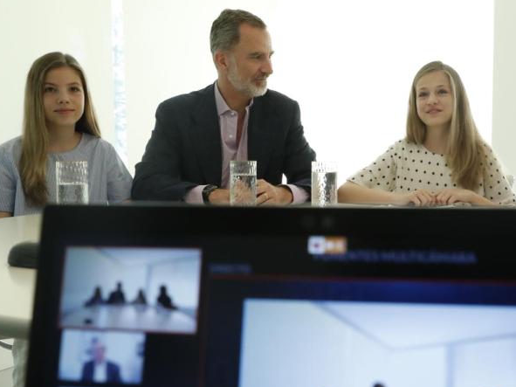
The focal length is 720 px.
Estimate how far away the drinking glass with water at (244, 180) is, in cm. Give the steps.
Edge pixels: (243, 160), (243, 204)
True size ~ 11.8 cm
Size in pixels = 204 - 160 = 44 px
Depth = focal length * true size / size in pixels = 720 * 11.8 / 44 = 193.1 cm
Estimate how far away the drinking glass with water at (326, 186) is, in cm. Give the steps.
Edge pixels: (325, 161), (324, 206)
True size ~ 12.3 cm
Size in pixels = sqrt((325 - 324)**2 + (206 - 161)**2) = 45 px
Depth = focal length * true size / size in pixels = 720 * 12.3 / 45 = 196.8 cm
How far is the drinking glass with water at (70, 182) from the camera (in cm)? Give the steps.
Edge pixels: (72, 160), (72, 204)
True size ~ 10.3 cm
Size in pixels = 204 - 160 = 44 px
Depth = focal length * true size / size in pixels = 720 * 10.3 / 44 = 168.5 cm
